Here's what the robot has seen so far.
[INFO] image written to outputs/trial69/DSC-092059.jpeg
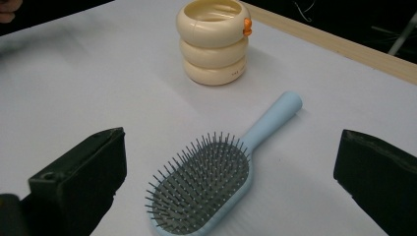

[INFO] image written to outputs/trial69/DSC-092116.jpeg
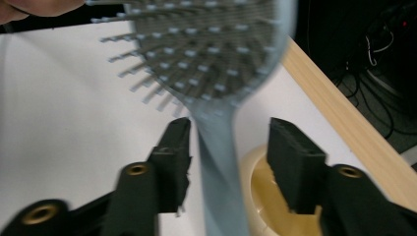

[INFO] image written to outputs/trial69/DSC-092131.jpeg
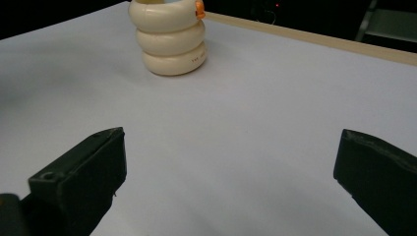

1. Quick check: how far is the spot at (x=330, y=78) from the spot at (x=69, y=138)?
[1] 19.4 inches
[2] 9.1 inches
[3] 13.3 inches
3
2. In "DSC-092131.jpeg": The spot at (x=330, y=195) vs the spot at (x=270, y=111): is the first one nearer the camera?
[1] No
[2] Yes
2
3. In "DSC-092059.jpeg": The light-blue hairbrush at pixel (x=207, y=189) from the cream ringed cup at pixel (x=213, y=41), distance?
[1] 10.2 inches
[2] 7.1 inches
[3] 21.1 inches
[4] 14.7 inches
2
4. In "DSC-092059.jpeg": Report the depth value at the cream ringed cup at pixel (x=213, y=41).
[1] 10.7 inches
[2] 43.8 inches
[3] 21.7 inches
1
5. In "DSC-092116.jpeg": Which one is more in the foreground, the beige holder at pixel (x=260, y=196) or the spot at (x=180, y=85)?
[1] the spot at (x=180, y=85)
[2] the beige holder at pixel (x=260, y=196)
1
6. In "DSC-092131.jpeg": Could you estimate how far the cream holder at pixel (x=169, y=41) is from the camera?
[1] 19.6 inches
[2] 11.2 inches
2
